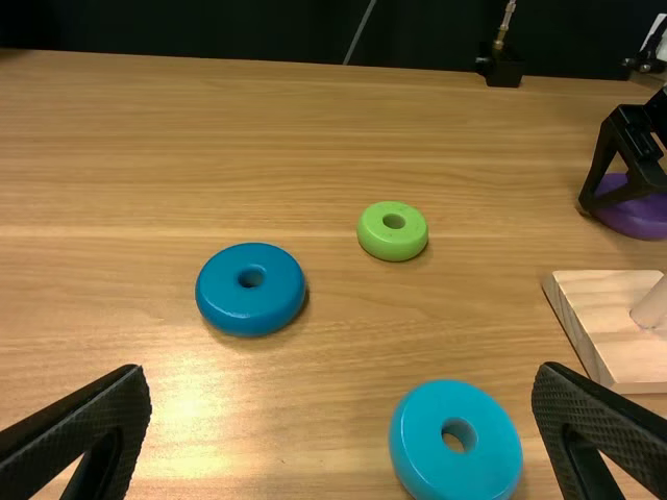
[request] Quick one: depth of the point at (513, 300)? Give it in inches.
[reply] 10.9
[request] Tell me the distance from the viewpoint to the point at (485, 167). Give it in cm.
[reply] 40.0
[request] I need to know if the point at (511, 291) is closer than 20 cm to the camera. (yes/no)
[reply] no
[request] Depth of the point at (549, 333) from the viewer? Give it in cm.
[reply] 25.9
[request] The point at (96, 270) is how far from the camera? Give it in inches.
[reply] 10.6
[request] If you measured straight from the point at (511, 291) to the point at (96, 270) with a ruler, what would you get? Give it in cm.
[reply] 28.3
